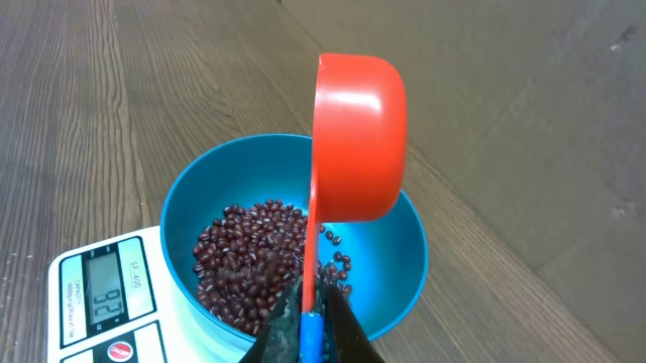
- How much should the claw move across and up or down to aim at the white scale at (124,317)?
- Left: 13.2 cm; down: 10.3 cm
- How much should the claw move across and up or down to aim at the scoop at (359,102)?
- Right: 1.1 cm; up: 5.2 cm
- Is the bowl at (252,170) within a radius of 30 cm around the gripper fingertips? Write 1 for yes and 0 for no.
- 1
- Give the lateral move that would center the gripper on the display at (106,293).
- Left: 15.1 cm
- How far ahead of the fingertips, along the approach axis, is the scoop at (359,102)?
- 2.4 cm
- Along the approach vector, what's the offset from the TCP to the display at (106,293)?
- 10.2 cm
- Determine the axial distance between the fingertips and the white scale at (124,317).
- 8.7 cm
